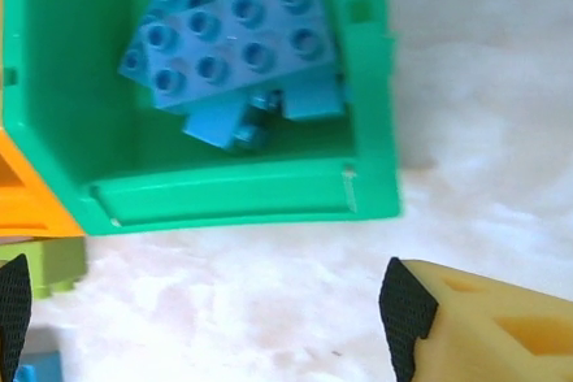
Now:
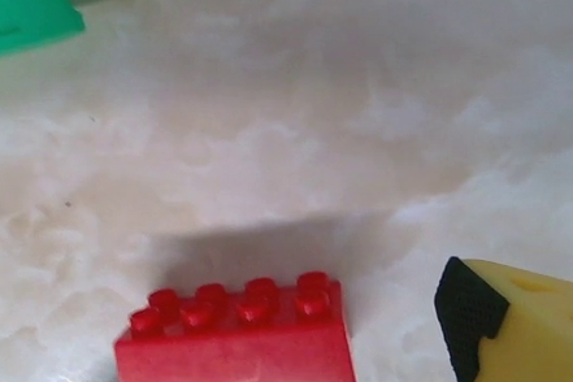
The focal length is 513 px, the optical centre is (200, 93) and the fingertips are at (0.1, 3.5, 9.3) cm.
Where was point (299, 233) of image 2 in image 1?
out of view
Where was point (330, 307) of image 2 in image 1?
out of view
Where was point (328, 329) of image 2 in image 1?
out of view
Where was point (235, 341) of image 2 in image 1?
out of view
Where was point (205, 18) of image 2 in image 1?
[500, 210]
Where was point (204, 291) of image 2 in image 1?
out of view
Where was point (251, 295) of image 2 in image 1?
out of view
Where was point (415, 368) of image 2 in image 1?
out of view
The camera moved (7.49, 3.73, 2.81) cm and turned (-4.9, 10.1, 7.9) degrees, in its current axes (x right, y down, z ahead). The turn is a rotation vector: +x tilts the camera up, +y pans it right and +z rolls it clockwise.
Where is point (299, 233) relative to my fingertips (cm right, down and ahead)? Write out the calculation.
Same point in image 1: out of view, so can't triangulate
Depth by eye ≈ 16.1 cm
Right of the camera = (x − centre x) × depth ÷ focal length = (299 − 200) × 16.1 ÷ 513 = 3.1 cm
Down from the camera = (y − centre y) × depth ÷ focal length = (233 − 93) × 16.1 ÷ 513 = 4.4 cm
Offset = (right, down, depth) − fingertips = (3.1, 4.4, 16.1) − (0.1, 3.5, 9.3) = (3.0, 0.9, 6.8) cm
Between the fingers? no
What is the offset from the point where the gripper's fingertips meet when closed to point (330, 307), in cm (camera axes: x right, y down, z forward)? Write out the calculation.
Same point in image 1: out of view, so can't triangulate
Depth by eye ≈ 13.8 cm
Right of the camera = (x − centre x) × depth ÷ focal length = (330 − 200) × 13.8 ÷ 513 = 3.5 cm
Down from the camera = (y − centre y) × depth ÷ focal length = (307 − 93) × 13.8 ÷ 513 = 5.8 cm
Offset = (right, down, depth) − fingertips = (3.5, 5.8, 13.8) − (0.1, 3.5, 9.3) = (3.4, 2.3, 4.5) cm
Between the fingers? no
